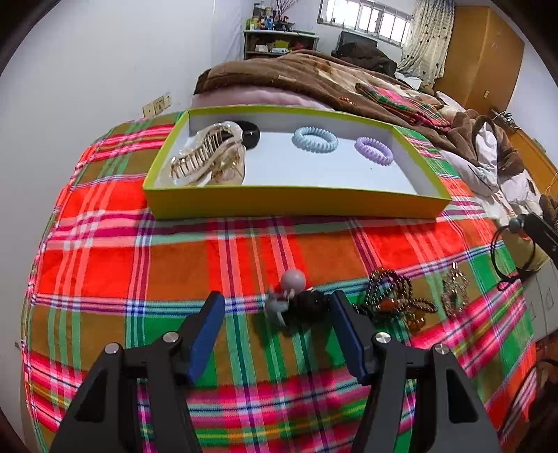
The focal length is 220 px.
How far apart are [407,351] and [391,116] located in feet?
2.04

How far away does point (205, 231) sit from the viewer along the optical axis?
0.489 feet

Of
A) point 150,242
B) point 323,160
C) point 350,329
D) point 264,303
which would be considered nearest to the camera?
point 350,329

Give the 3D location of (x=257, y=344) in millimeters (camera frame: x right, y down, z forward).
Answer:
(-10, 59, 110)

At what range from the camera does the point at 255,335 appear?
0.11 m

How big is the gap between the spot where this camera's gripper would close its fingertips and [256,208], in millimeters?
63

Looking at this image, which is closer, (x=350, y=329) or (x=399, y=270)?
(x=350, y=329)

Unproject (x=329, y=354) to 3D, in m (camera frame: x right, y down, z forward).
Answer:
(0.031, 0.067, 0.110)

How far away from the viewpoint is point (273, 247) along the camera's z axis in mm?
148

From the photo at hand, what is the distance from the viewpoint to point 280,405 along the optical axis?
0.299 ft

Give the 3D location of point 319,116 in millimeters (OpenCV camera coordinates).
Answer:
(56, -156, 236)

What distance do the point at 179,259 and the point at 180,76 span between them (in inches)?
54.91

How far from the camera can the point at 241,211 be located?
0.15 metres

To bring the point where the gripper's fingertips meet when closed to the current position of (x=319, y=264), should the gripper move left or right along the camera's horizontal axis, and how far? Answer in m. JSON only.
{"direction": "right", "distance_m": 0.030}

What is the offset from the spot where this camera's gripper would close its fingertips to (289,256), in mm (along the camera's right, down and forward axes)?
(10, -23, 15)

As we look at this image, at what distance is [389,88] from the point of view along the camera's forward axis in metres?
0.76

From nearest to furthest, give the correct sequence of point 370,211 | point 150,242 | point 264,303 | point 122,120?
point 264,303 → point 150,242 → point 370,211 → point 122,120

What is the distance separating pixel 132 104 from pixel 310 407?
3.888ft

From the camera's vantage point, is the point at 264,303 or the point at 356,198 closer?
the point at 264,303

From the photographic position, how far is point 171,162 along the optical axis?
0.470 feet

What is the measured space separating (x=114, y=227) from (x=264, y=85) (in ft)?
1.39

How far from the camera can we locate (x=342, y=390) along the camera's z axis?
0.10 metres

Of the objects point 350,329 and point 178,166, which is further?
point 178,166

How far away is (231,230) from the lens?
15.2cm

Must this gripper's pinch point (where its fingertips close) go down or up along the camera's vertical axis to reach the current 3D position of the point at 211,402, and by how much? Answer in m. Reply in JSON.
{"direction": "down", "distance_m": 0.053}

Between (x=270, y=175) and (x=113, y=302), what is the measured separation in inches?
6.52

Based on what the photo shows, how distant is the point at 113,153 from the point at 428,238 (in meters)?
0.37
